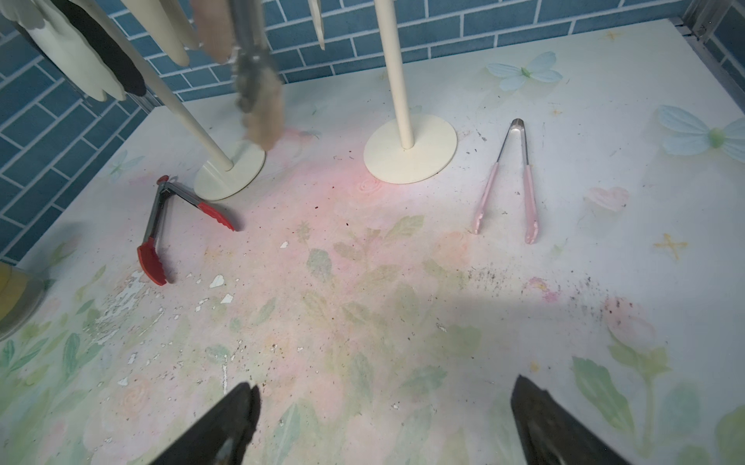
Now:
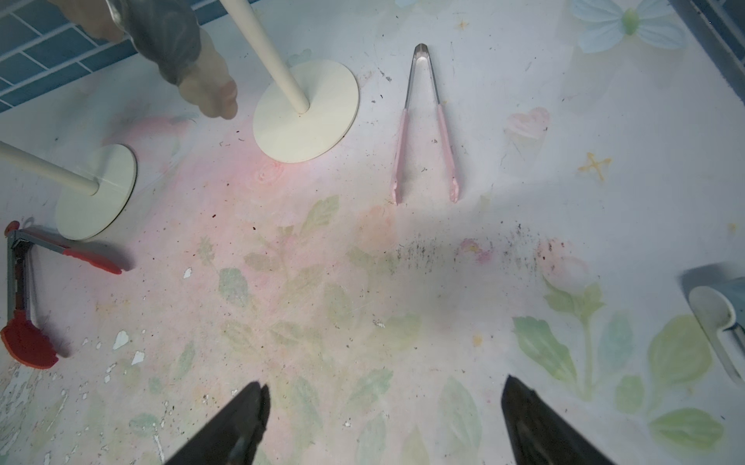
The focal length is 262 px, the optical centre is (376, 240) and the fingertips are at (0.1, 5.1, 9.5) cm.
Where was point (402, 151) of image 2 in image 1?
[488, 194]
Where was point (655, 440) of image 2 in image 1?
out of view
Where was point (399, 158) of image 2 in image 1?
[486, 199]
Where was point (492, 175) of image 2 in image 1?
[568, 231]
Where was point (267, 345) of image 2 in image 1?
[337, 319]
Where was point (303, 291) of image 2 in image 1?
[378, 283]
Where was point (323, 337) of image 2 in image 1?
[388, 325]
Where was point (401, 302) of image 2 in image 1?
[465, 314]
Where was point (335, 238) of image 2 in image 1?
[415, 248]
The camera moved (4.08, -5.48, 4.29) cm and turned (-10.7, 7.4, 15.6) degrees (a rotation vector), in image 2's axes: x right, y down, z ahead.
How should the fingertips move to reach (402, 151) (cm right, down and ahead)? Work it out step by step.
Match in image 1: (488, 194)
Lens distortion: small
With the camera's turn undone = (488, 194) rotated by (10.7, -7.4, -15.6) degrees = (433, 120)
Shift in x = 433 - 402 = 31 px
Pixels from centre = 433 - 376 = 57 px
Depth = (focal length · move right - pixels from centre · move ahead) / shift = (262 · 4.08 - 57 · 4.29) / 31 = (1068.96 - 244.53) / 31 = 824.43 / 31 = 26.6 cm
Right of the camera ≈ 2.7 cm
Down from the camera ≈ -8.5 cm
From the fingertips = (right, down, depth) - fingertips = (2.7, -8.5, 26.6) - (0.1, 5.1, 9.5) = (2.6, -13.6, 17.1) cm
Would closing now pinch that exact spot? no
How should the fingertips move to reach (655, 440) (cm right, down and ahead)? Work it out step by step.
Match in image 1: out of view, so can't triangulate
Estimated depth ≈ 17.3 cm
Right of the camera ≈ 18.6 cm
Down from the camera ≈ 12.4 cm
From the fingertips = (right, down, depth) - fingertips = (18.6, 12.4, 17.3) - (0.1, 5.1, 9.5) = (18.5, 7.3, 7.8) cm
Would closing now pinch that exact spot? no
